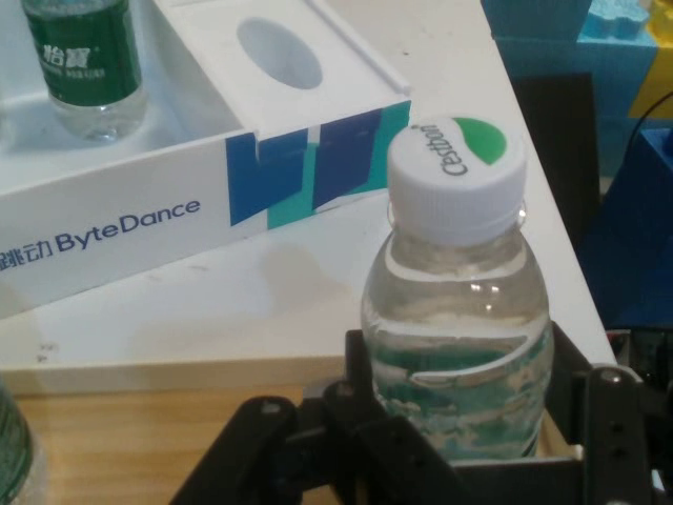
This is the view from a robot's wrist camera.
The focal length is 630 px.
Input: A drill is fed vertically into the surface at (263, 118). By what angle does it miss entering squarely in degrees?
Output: 4°
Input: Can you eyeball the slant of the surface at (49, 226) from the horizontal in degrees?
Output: 88°
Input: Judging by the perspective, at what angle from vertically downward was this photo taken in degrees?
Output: 43°
